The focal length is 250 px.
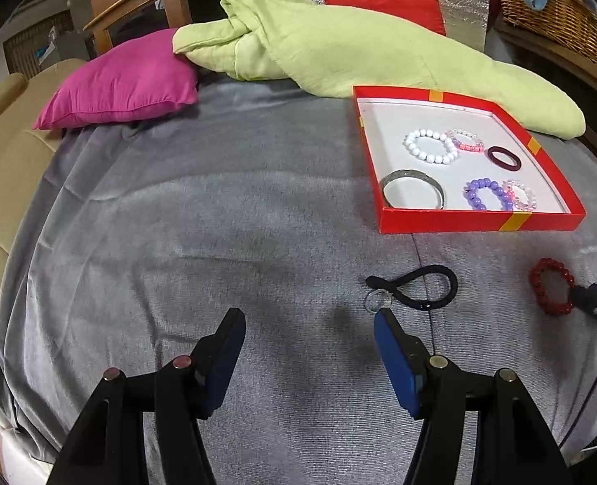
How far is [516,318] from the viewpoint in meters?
0.134

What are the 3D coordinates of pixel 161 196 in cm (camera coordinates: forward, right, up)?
(26.9, -16.6, 5.6)

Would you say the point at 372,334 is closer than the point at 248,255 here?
Yes

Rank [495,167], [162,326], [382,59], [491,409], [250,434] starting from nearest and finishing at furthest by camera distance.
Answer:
[491,409]
[250,434]
[162,326]
[495,167]
[382,59]

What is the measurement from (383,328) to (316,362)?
6.5cm

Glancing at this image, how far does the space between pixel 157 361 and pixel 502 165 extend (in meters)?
0.404

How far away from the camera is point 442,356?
0.239 feet

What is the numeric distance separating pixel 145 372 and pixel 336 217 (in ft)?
0.676

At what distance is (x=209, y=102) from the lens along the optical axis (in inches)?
16.88

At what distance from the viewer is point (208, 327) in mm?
168

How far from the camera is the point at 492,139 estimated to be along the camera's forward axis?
0.861 ft

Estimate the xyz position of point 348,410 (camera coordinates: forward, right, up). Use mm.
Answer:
(127, 29, -102)

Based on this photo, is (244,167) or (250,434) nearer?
(250,434)

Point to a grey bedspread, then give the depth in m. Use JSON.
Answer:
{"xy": [226, 233], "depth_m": 0.221}

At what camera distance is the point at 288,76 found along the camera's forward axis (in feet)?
1.138

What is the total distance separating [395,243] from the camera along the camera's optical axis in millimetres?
194

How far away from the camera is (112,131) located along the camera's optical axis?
14.96 inches

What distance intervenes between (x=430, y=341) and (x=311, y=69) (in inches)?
15.55

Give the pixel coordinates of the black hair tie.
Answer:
(428,286)
